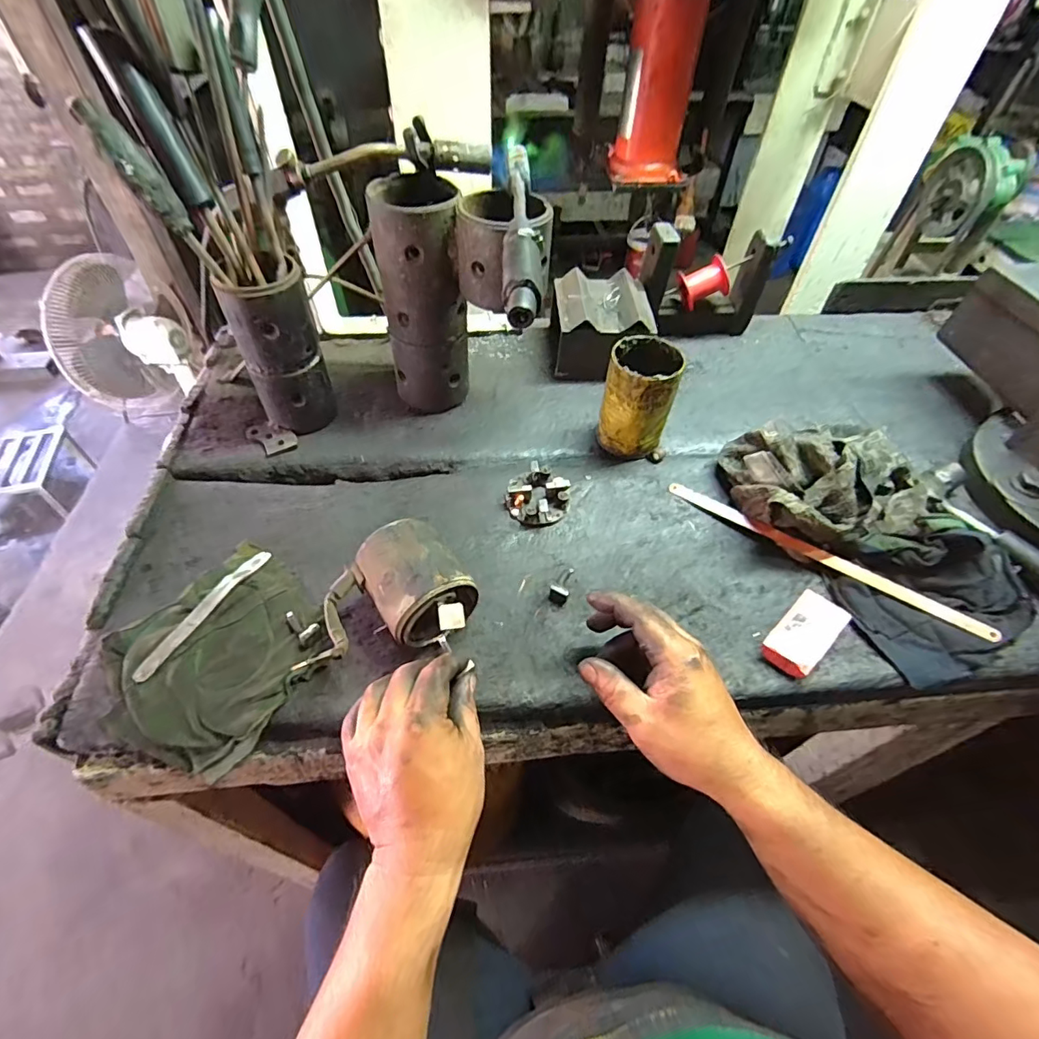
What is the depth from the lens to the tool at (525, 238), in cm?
42.9
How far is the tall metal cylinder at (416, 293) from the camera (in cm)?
56.7
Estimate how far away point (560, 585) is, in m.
0.481
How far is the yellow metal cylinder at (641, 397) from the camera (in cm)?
57.0
